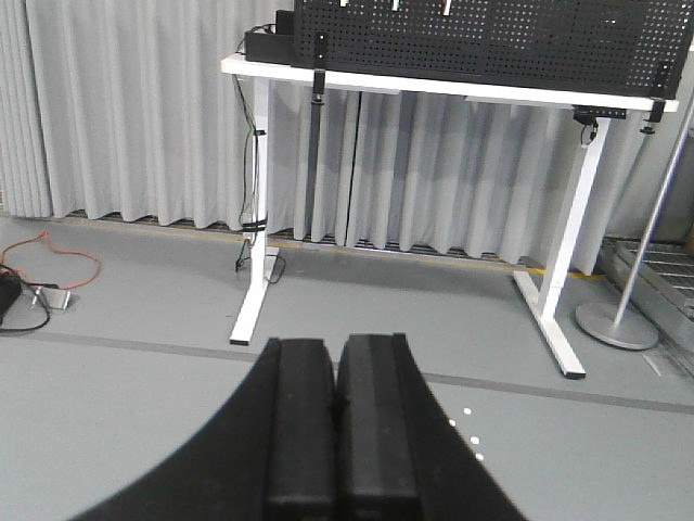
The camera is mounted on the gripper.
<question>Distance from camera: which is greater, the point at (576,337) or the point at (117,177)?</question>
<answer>point at (117,177)</answer>
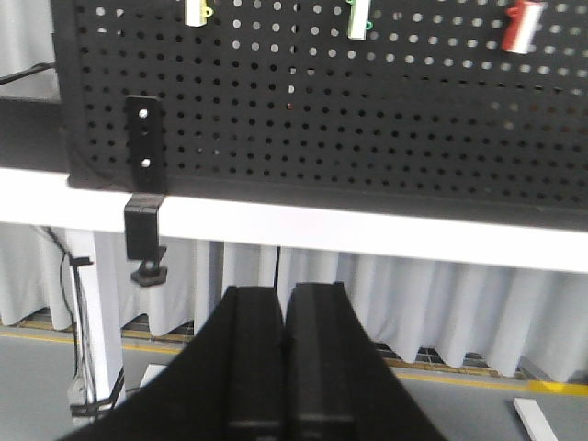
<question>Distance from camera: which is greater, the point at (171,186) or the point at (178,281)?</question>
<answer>point at (178,281)</answer>
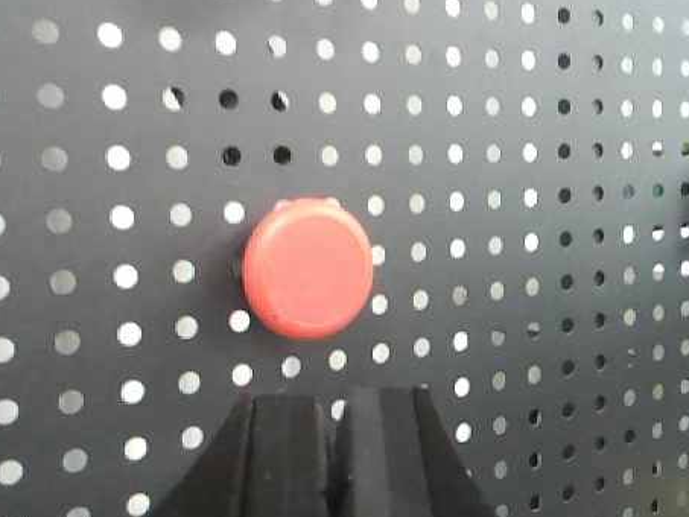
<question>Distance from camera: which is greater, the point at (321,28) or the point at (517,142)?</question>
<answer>point at (517,142)</answer>
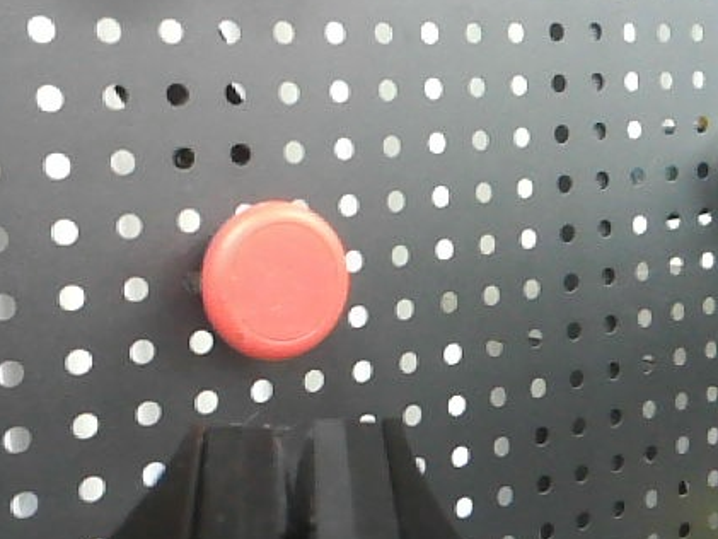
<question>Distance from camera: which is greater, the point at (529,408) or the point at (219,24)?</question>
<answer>point at (529,408)</answer>
